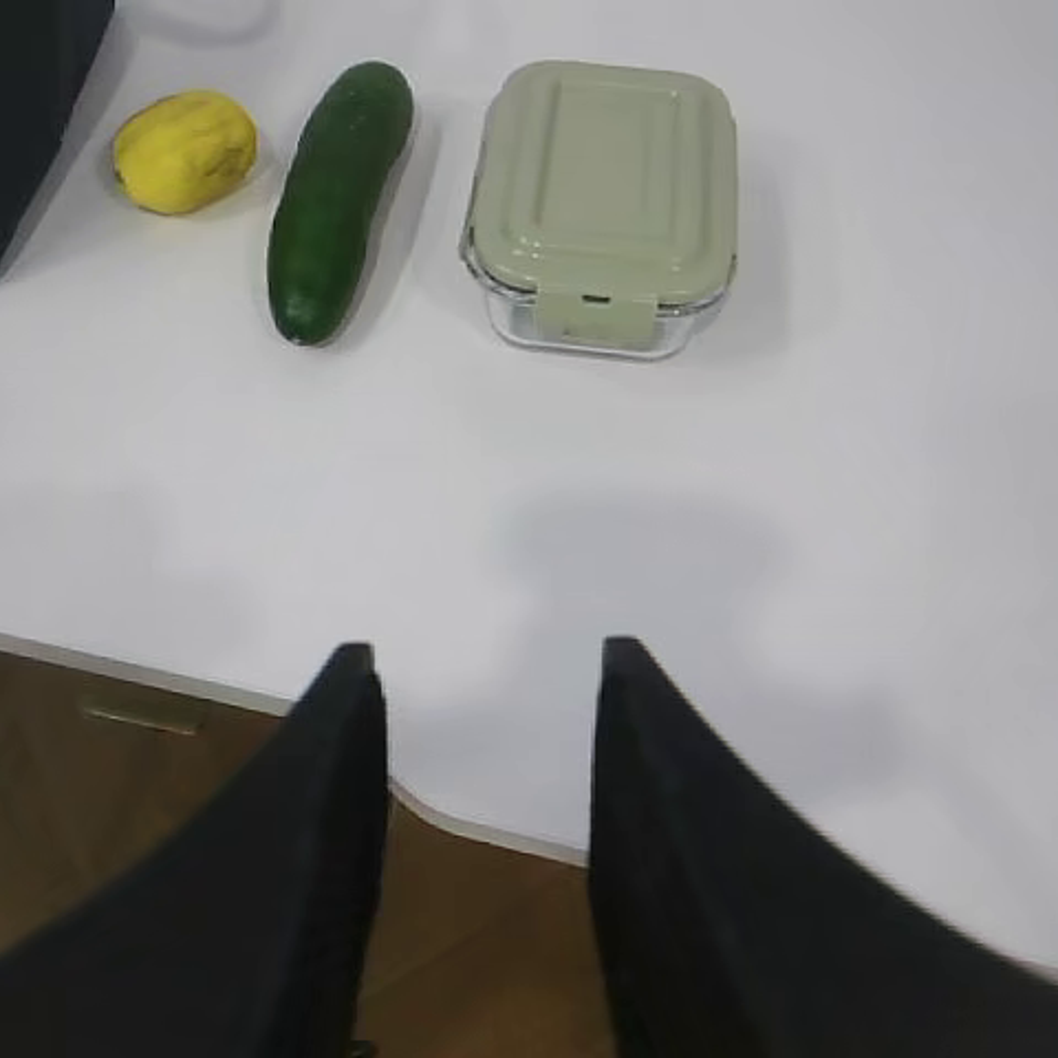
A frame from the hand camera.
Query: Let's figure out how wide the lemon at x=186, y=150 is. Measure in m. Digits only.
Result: 0.07
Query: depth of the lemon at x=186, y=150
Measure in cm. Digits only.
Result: 46
